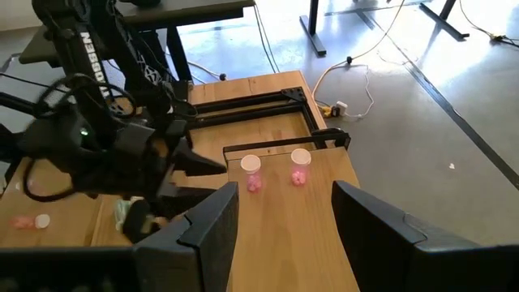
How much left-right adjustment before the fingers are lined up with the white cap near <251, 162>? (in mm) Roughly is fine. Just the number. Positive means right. -28
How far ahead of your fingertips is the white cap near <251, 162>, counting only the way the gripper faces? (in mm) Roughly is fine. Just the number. 233
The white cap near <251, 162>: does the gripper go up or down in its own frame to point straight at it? down
